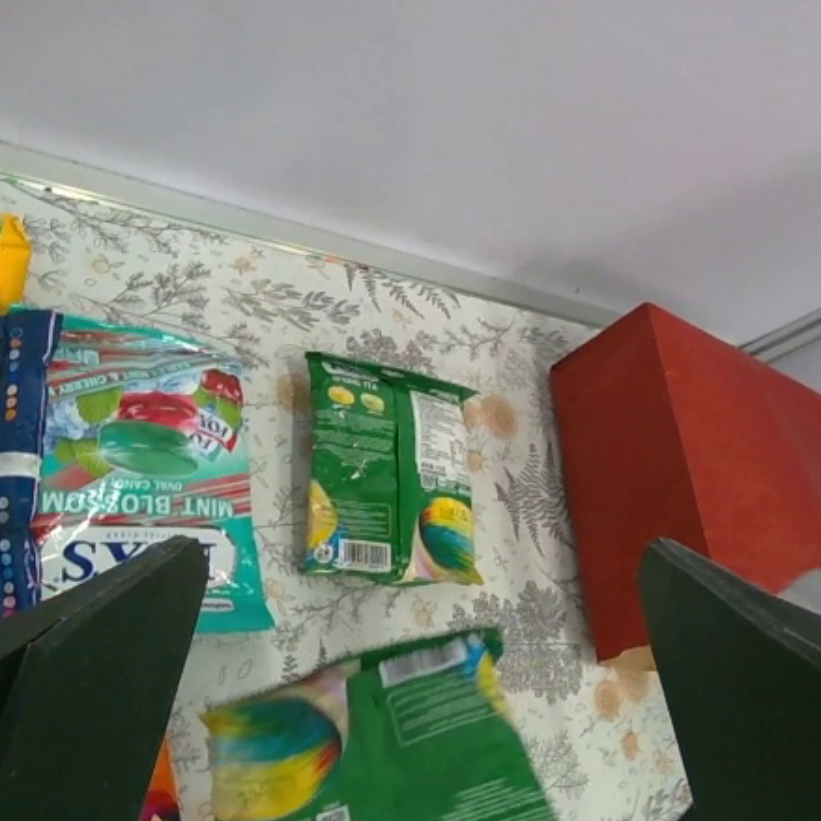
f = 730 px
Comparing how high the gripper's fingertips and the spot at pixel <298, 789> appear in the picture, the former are higher.
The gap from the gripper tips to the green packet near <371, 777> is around 15.9 centimetres.
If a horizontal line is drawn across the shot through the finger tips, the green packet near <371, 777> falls below it.
